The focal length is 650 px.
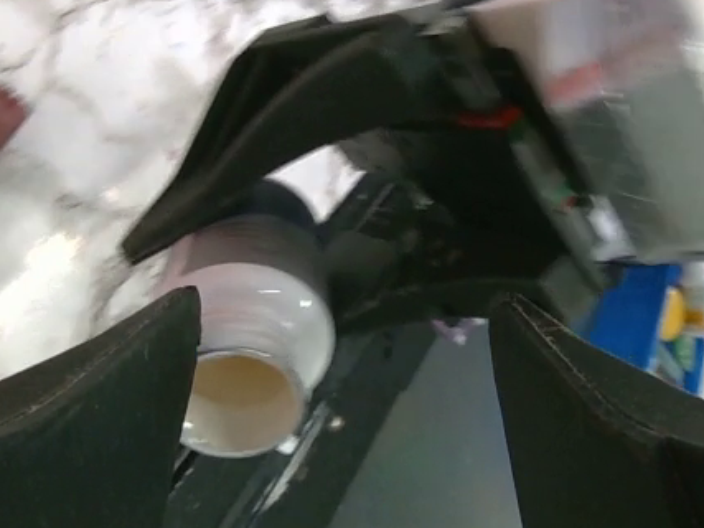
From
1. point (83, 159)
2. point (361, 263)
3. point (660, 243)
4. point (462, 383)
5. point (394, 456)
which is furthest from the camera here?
point (462, 383)

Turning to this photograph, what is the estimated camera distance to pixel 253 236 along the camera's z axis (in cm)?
18.1

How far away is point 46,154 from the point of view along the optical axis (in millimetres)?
320

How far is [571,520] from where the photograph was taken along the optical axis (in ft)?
0.295

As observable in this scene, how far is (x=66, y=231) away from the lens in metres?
0.327

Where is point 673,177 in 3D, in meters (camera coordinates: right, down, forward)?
(0.052, -0.014, 0.102)

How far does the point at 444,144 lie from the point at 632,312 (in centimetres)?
74.5

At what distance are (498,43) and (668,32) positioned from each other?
5.3cm

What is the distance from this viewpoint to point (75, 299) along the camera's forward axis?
1.083 feet

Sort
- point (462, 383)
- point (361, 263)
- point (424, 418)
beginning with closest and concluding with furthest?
point (361, 263) < point (424, 418) < point (462, 383)

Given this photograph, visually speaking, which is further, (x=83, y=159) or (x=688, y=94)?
(x=83, y=159)

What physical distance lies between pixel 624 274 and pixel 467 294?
2.585 feet

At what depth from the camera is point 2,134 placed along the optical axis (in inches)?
11.10

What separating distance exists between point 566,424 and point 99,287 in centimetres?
29.7

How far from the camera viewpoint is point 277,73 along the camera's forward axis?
0.628ft

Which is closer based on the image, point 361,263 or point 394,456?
point 361,263

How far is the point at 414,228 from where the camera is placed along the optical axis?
0.221 metres

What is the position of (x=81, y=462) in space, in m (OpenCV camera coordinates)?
(-0.038, 0.028, 0.093)

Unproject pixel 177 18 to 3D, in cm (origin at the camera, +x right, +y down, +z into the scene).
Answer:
(-10.4, -14.6, 37.8)

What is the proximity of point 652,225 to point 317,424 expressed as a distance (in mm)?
376

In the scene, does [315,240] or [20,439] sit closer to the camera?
[20,439]

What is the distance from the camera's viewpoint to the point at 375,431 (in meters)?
0.505

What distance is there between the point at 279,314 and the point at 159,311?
4.3cm
